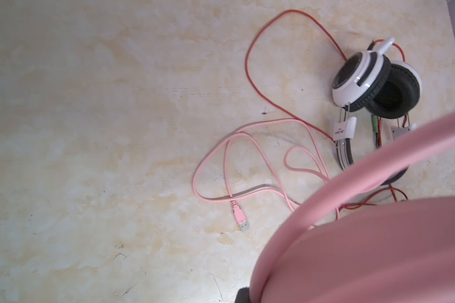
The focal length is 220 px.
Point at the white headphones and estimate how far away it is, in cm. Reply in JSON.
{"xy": [375, 83], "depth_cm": 34.9}
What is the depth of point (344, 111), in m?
0.439
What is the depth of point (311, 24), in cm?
43.7
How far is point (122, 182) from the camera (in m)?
0.310
